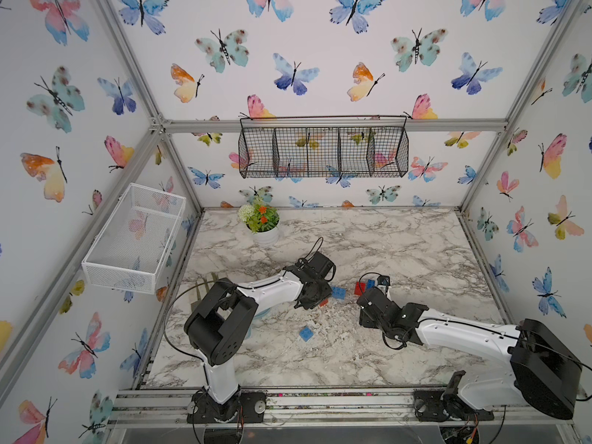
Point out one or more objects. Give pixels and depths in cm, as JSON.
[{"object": "white pot artificial plant", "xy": [263, 221], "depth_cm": 99.2}, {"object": "aluminium base rail", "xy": [399, 402], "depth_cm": 76.7}, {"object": "small blue lego brick", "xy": [306, 333], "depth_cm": 87.2}]
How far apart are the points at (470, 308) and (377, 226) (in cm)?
45.0
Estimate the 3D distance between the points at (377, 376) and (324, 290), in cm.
29.1
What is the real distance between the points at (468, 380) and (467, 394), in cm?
2.9
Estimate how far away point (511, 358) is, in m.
0.435
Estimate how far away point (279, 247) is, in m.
1.102
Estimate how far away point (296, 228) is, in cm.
116.6
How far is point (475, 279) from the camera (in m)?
1.011
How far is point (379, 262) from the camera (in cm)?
105.8
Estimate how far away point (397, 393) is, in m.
0.787
